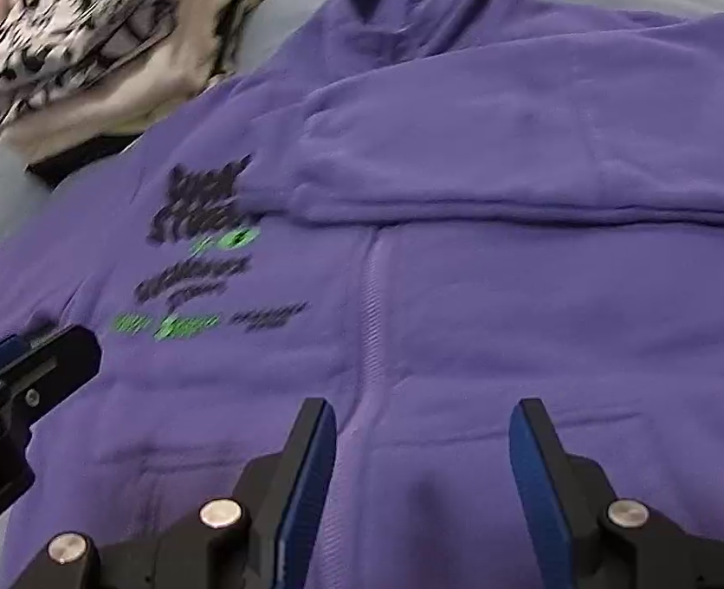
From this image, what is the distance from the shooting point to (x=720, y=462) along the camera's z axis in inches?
5.54

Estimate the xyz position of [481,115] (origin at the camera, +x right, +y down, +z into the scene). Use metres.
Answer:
(0.072, -0.111, 0.309)

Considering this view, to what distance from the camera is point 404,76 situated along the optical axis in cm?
35.3

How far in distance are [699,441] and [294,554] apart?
14.3 cm

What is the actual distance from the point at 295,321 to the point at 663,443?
0.622 ft

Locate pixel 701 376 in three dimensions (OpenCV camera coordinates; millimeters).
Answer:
(138, 35, 184)

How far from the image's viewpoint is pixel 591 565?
6.5cm

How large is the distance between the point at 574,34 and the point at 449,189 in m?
0.161

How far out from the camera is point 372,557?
17.4cm

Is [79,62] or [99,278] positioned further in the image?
[79,62]

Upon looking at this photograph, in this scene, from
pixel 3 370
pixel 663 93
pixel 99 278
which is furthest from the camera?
pixel 99 278

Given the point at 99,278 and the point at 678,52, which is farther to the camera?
the point at 99,278

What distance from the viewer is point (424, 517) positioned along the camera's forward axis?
17.6 cm

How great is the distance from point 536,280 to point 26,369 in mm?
214

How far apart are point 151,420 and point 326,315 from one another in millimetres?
112

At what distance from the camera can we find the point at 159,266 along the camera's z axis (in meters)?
0.346

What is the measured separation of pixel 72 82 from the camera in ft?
1.387

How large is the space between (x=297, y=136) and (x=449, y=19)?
0.144m

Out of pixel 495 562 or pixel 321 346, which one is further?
pixel 321 346

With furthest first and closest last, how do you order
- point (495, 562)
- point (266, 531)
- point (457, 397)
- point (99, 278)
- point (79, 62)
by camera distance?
1. point (79, 62)
2. point (99, 278)
3. point (457, 397)
4. point (495, 562)
5. point (266, 531)

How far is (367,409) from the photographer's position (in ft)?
0.768

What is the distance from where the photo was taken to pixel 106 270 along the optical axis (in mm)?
358

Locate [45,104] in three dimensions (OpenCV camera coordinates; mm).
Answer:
(-322, -183, 438)
